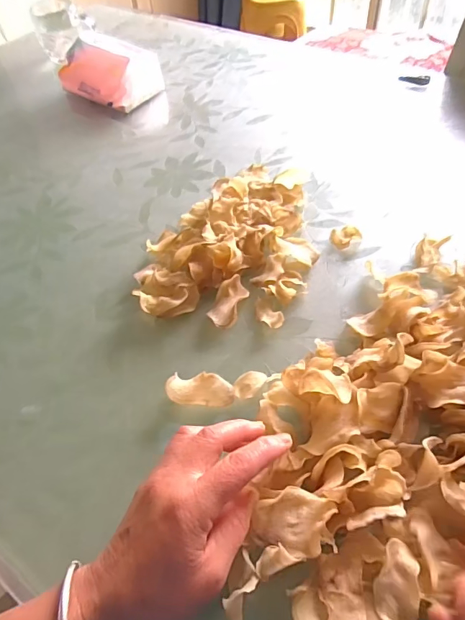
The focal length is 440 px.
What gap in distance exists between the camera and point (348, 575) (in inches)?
10.67

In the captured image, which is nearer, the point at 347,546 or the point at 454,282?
the point at 347,546

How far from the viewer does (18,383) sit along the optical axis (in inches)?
15.23

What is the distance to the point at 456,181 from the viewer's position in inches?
20.25

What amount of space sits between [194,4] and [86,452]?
7.873 feet

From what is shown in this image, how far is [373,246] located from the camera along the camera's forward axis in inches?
18.33

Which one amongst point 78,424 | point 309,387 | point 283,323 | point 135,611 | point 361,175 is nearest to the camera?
point 135,611

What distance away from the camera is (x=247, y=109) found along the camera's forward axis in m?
0.64

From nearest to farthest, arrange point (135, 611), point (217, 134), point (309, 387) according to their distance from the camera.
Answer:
1. point (135, 611)
2. point (309, 387)
3. point (217, 134)

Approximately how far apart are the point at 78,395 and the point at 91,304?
9.6 centimetres

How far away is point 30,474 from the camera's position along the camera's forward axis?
0.34 metres

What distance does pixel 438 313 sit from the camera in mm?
378

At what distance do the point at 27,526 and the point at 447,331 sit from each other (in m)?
0.35

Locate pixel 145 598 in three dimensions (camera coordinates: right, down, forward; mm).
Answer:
(-45, 147, 225)

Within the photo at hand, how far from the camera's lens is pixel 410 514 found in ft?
0.96

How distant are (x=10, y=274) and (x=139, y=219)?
5.98 inches

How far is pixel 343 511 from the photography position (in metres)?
0.29

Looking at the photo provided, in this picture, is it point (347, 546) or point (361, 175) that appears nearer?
point (347, 546)

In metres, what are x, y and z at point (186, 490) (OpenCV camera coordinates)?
(-0.025, 0.101, 0.245)

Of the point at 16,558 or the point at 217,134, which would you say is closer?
the point at 16,558

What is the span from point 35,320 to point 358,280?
320 millimetres

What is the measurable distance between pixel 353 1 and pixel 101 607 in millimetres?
2796

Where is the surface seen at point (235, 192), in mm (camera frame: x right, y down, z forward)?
(3, -127, 475)
